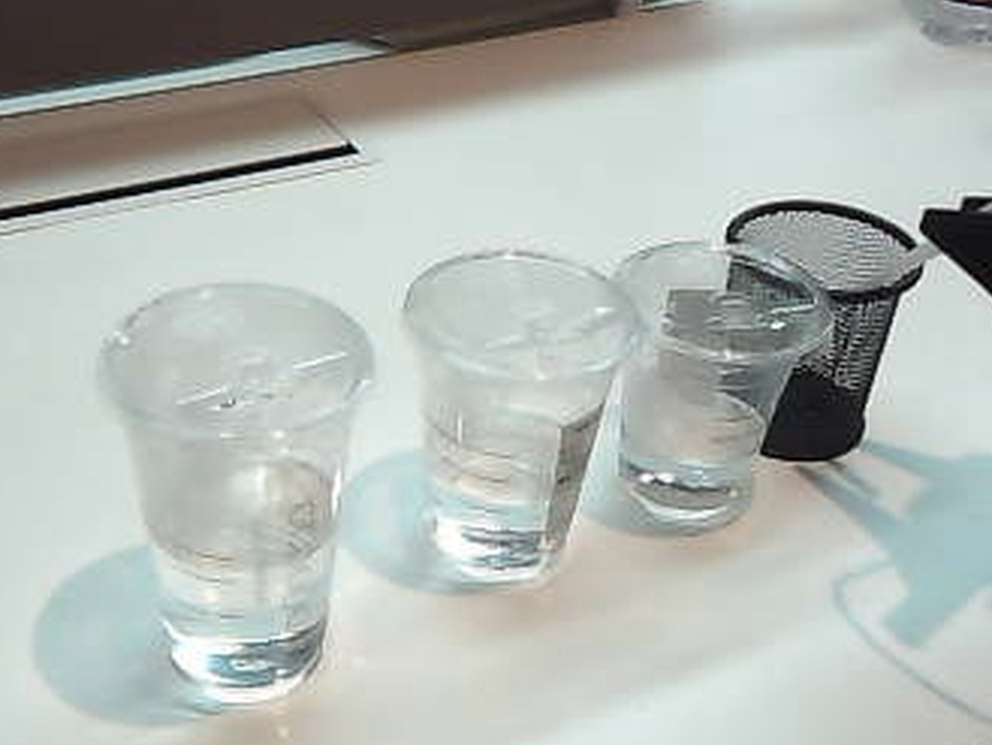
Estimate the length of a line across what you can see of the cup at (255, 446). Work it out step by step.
Actual size ~ 15.8 cm
Edge pixels: (214, 284), (312, 667)
Size in pixels = sqrt((312 - 214)**2 + (667 - 284)**2) = 395 px
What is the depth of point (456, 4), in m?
1.052
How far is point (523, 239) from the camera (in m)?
0.847
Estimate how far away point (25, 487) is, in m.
0.645
